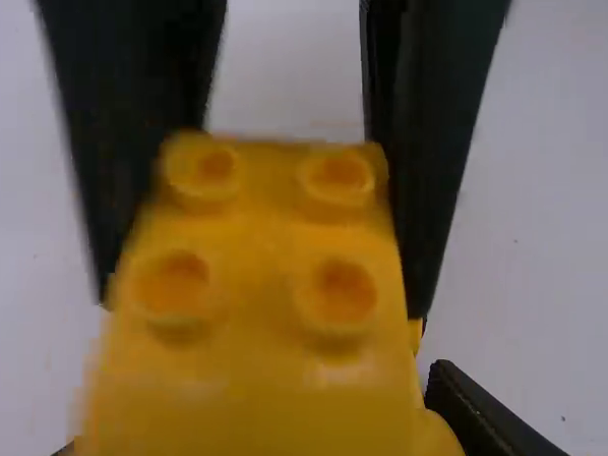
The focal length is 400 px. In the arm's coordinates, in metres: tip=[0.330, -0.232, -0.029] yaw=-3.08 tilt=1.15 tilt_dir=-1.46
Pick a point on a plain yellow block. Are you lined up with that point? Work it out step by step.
Plain yellow block: pixel (254, 362)
Spot straight below the gripper: (304, 388)
Error right in the picture ~ 0.001 m
Error up in the picture ~ -0.017 m (measured in the arm's xy plane; from this camera angle, the point appears above the landing spot)
Picture right, in the arm's axes = (cos(yaw), sin(yaw)) = (cos(-3.08), sin(-3.08)) = (-0.998, -0.062)
Picture up, in the arm's axes = (-sin(yaw), cos(yaw)) = (0.062, -0.998)
Move = error right * picture right + error up * picture up = 0.001 * (-0.998, -0.062) + (-0.017) * (0.062, -0.998) = (-0.002, 0.017) m
Goal = tip + move = (0.330, -0.232) + (-0.002, 0.017) = (0.328, -0.215) m
Length of the move = sqrt((-0.002)**2 + 0.017**2) = 0.017 m
Lined up (within 0.02 m)? 0.017 < 0.02, so yes
